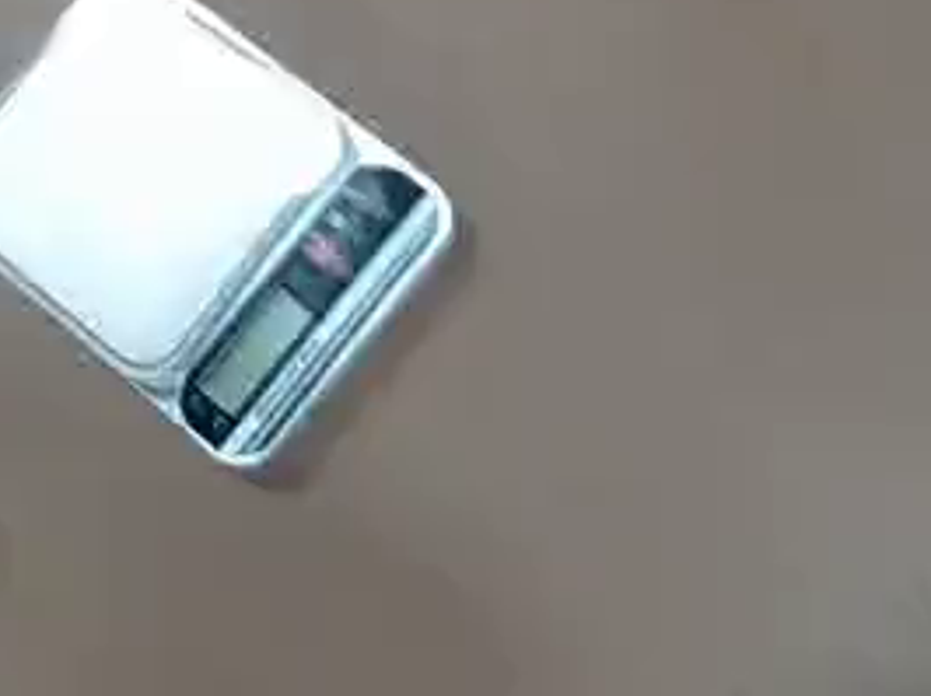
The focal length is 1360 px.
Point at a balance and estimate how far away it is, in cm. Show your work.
Position in the image: (222, 236)
Opposite edges: (26, 74), (361, 350)
Apparent size = √((361 - 26)² + (350 - 74)²) = 434 px
Actual size ≈ 19.6 cm
Distance = focal length · actual size / apparent size = 1360 · 19.6 / 434 = 61.4 cm
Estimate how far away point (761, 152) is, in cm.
56.9
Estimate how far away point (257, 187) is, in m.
0.58
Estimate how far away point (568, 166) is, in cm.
58.5
